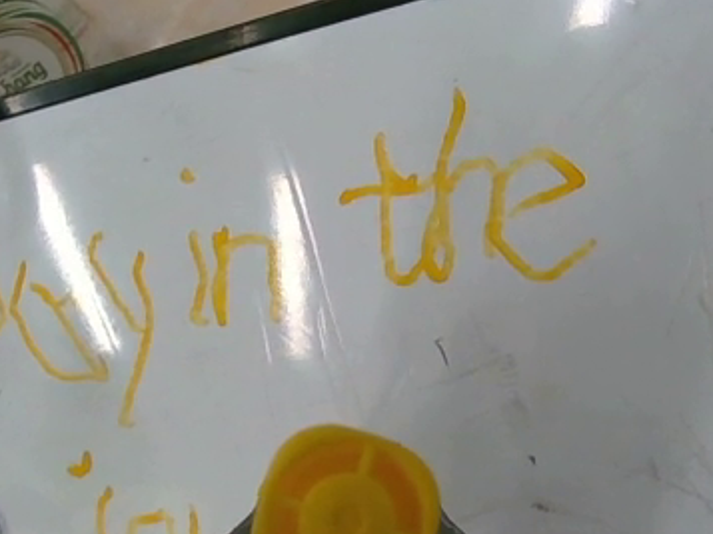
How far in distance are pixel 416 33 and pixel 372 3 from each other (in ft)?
0.039

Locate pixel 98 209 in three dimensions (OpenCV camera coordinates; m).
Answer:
(-0.067, -0.015, 0.210)

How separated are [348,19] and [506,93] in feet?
0.129

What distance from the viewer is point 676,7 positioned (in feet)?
0.532

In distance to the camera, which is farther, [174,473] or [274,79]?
[174,473]

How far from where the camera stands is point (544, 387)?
0.609ft

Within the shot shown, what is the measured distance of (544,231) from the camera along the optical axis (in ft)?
0.584

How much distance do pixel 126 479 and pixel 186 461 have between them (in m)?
0.022

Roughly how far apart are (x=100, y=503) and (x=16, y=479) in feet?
0.096

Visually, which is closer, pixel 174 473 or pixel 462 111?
pixel 462 111

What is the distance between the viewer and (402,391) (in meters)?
0.196

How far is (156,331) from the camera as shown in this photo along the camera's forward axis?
213 mm

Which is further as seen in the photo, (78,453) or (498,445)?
(78,453)

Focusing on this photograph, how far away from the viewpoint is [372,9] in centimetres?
18.0

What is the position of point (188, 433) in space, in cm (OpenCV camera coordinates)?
(-4.7, 4.7, 21.7)

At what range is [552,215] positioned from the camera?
17.7 centimetres

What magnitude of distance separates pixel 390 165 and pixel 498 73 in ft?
0.103

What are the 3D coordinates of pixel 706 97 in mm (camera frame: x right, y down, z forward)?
(72, -35, 163)

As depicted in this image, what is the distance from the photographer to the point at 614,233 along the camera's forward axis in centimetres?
17.4

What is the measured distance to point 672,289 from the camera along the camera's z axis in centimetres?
17.2
